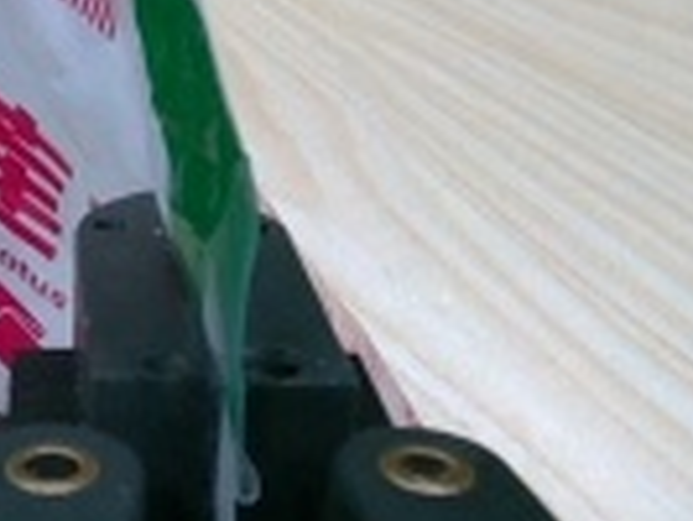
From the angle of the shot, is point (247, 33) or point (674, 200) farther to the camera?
point (247, 33)

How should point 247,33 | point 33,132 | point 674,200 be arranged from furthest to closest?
point 247,33, point 674,200, point 33,132

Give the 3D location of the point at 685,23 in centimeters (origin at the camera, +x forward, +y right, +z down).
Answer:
(34.3, 9.1, -6.7)

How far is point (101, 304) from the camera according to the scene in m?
0.09

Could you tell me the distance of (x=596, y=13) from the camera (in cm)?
34.5

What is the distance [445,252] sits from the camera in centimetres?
28.2

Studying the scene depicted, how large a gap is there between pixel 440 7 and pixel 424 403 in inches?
5.53

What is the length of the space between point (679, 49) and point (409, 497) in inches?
11.23

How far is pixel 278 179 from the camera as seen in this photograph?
296 millimetres

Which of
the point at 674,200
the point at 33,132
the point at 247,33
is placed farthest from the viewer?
the point at 247,33

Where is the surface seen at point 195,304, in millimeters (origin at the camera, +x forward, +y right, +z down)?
(87, -12, 3)

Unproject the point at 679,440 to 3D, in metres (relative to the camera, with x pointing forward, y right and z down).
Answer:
(0.252, 0.064, 0.036)

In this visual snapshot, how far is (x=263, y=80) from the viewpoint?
12.64 inches

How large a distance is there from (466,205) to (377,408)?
0.20m

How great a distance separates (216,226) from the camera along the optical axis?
0.257 feet

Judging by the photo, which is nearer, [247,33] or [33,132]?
[33,132]

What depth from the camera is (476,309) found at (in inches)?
10.66

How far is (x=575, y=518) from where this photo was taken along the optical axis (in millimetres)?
238

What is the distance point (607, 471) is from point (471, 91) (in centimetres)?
11.7

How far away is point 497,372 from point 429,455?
0.606 feet

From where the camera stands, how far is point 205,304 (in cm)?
8.5

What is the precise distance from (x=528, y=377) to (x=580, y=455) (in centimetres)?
2.0
